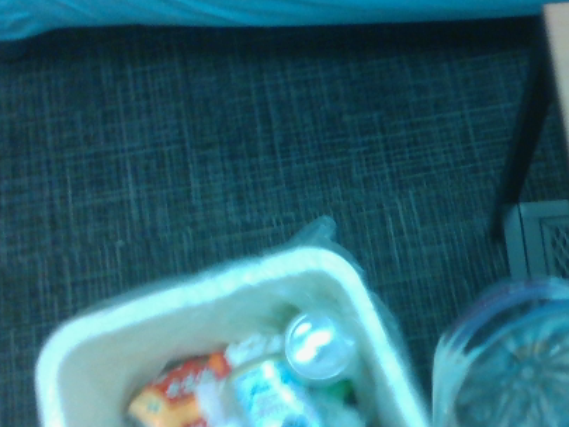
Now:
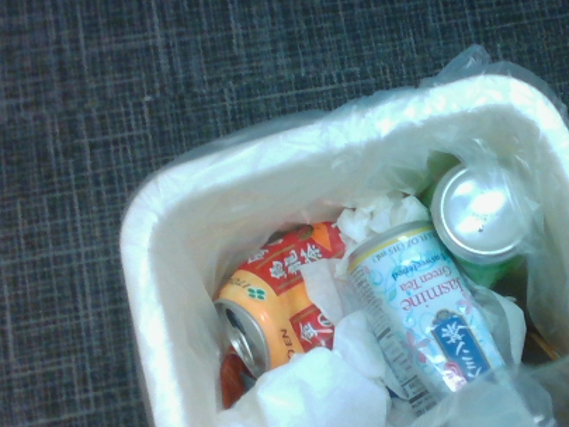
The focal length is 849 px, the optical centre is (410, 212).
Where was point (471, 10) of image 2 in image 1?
[388, 163]
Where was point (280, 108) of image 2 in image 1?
[227, 248]
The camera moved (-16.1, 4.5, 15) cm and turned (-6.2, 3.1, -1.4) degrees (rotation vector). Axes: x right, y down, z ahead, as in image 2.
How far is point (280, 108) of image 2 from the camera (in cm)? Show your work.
Match in image 1: (227, 248)
Lens distortion: small
Without the rotation = (227, 248) rotated by (6.2, -3.1, 1.4) degrees = (178, 151)
Disparity in x = 178 - 280 = -102 px
Pixels from centre = 178 - 410 = -232 px
Depth = (focal length * move right - pixels from centre * move ahead) / disparity = (849 * (-16.1) - (-232) * 15) / (-102) = (-13668.9 - (-3480)) / (-102) = -10188.9 / (-102) = 99.9 cm
